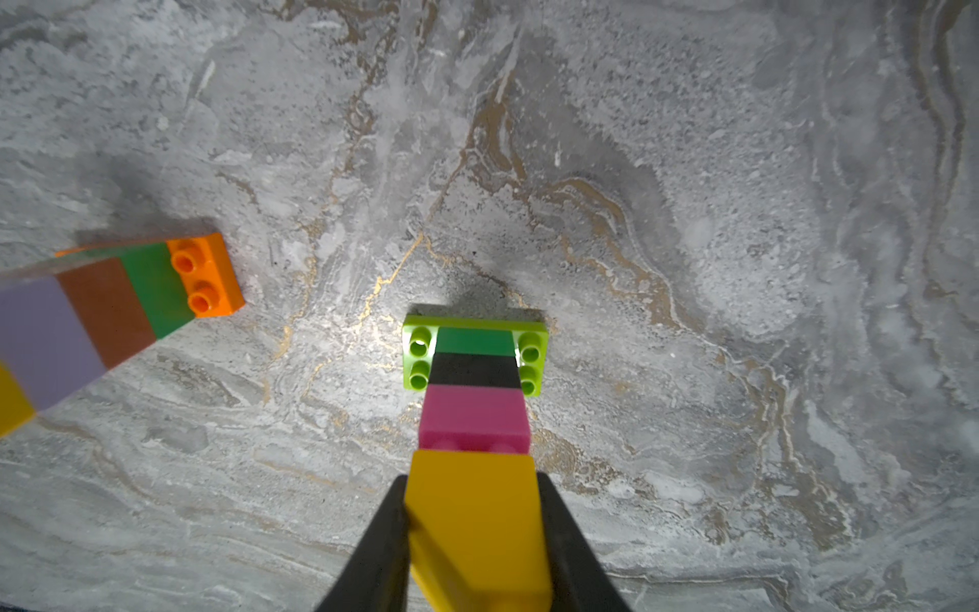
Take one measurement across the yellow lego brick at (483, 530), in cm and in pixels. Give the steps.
Actual span: about 3.0 cm
Edges: (409, 530), (543, 530)
Span in the image = 543 - 409 = 134 px
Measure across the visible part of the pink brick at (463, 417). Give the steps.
Actual span: about 3.1 cm
Edges: (421, 416), (528, 421)
Span in the image = sqrt((528 - 421)^2 + (421 - 416)^2) = 107 px
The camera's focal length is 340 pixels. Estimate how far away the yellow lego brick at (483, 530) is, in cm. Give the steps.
Distance from the camera = focal length * actual span / span in the image = 340 * 3.0 / 134 = 7.6 cm
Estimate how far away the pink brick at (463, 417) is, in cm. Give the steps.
Distance from the camera = focal length * actual span / span in the image = 340 * 3.1 / 107 = 9.9 cm
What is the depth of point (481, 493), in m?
0.08
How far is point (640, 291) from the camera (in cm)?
14.5
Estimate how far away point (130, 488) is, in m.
0.18
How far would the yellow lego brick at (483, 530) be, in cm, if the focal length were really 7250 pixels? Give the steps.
Distance from the camera = focal length * actual span / span in the image = 7250 * 3.0 / 134 = 162.3 cm
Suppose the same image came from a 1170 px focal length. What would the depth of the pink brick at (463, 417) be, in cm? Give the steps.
Distance from the camera = focal length * actual span / span in the image = 1170 * 3.1 / 107 = 33.9 cm
